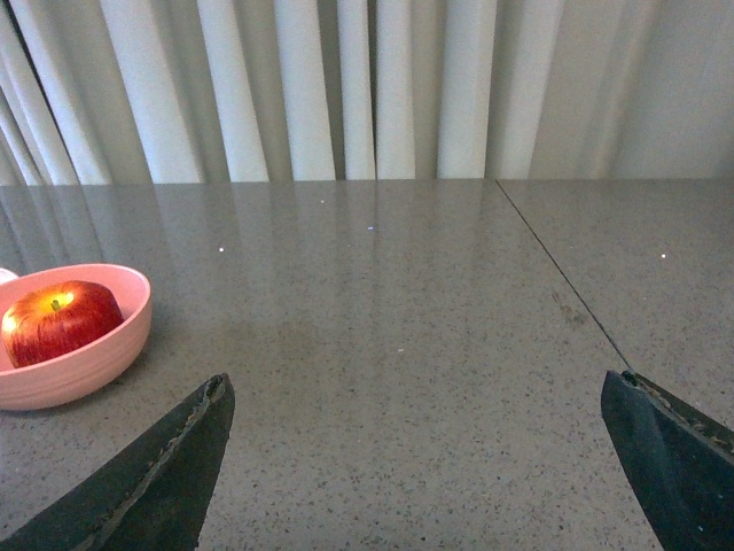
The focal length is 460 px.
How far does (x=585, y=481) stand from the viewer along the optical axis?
255 mm

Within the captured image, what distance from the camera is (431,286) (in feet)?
1.442

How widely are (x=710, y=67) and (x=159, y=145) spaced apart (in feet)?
2.673

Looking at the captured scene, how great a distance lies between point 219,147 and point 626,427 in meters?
0.729

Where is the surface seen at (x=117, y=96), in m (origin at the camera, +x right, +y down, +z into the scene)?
(-0.376, -0.277, 0.681)

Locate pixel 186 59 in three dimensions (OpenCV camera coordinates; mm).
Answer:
(-263, -322, 657)

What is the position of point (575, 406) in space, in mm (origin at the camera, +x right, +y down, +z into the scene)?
(139, 84, 304)

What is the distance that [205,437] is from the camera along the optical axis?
8.6 centimetres

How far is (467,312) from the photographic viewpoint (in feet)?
1.318

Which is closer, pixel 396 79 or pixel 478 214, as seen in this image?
pixel 478 214

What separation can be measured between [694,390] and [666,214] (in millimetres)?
358

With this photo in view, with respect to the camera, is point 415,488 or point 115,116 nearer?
point 415,488

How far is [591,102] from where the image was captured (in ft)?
2.247

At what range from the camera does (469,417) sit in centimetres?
29.7

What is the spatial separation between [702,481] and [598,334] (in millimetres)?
328

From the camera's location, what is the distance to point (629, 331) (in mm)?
375

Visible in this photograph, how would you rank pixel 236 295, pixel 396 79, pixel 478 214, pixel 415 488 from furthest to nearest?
pixel 396 79 > pixel 478 214 > pixel 236 295 > pixel 415 488

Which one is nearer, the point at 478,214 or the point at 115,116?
the point at 478,214

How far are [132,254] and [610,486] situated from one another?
1.640 feet

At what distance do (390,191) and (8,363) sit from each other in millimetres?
486

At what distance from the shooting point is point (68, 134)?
68.4cm

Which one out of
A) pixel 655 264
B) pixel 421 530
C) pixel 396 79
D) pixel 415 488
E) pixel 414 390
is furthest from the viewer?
pixel 396 79

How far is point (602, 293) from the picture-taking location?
0.426 meters
